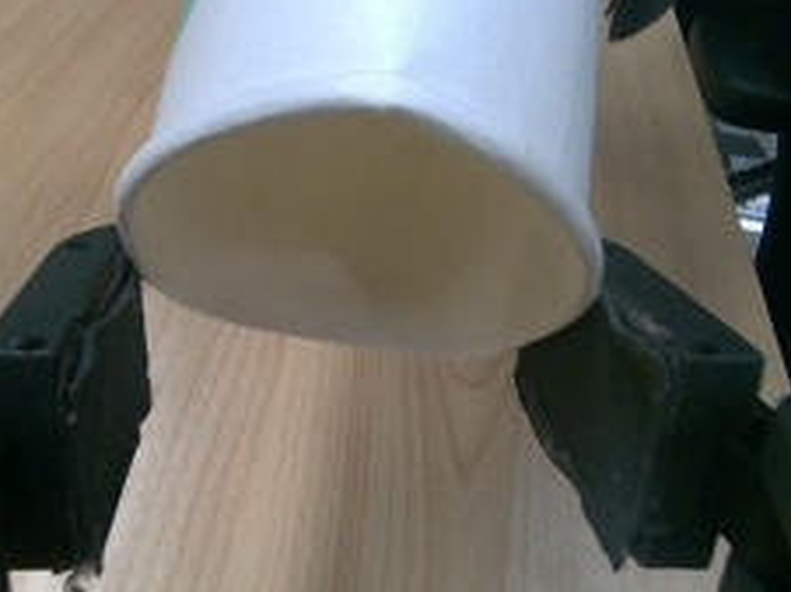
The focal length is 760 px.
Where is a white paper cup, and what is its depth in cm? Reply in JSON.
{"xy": [351, 190], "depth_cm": 8.0}
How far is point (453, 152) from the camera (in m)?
0.07
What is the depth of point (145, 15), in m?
0.35
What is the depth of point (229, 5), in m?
0.08
